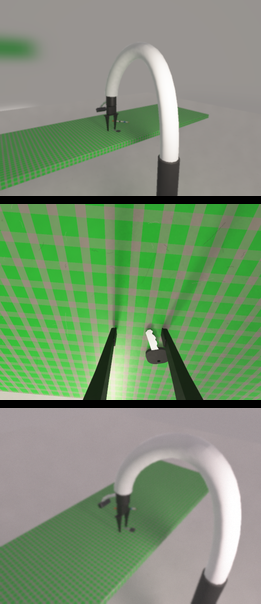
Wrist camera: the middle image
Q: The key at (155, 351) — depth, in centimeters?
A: 14.7 centimeters.
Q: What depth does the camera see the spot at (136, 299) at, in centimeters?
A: 11.5 centimeters.
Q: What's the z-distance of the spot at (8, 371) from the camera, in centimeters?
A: 19.4 centimeters.
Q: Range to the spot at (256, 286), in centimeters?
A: 10.3 centimeters.
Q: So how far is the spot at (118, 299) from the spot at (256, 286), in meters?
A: 0.110 meters.
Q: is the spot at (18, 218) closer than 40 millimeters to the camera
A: No.
